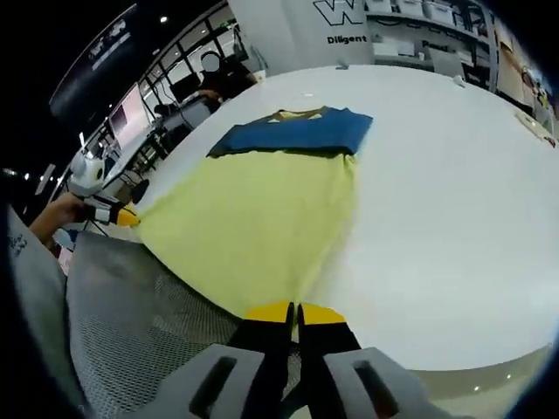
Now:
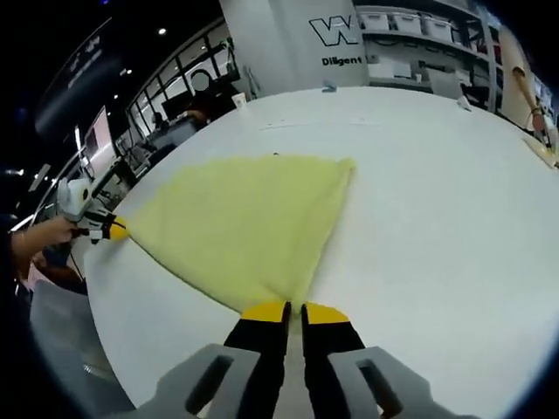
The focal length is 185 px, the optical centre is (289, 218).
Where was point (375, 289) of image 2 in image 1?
[398, 168]
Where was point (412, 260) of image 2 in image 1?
[415, 158]
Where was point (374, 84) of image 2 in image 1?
[380, 62]
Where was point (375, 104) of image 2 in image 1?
[383, 80]
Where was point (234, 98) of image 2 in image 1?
[255, 74]
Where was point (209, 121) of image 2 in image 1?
[221, 100]
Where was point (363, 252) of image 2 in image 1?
[388, 154]
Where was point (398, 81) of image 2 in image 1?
[402, 59]
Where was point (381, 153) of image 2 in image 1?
[390, 112]
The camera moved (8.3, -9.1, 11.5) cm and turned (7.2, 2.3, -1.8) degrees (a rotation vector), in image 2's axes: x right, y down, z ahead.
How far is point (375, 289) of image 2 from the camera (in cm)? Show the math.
Match in image 1: (398, 168)
Lens distortion: too large to triangulate
Estimated depth ≈ 12.1 cm
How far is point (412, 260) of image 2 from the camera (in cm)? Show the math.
Match in image 1: (415, 158)
Lens distortion: too large to triangulate
Estimated depth ≈ 12.6 cm
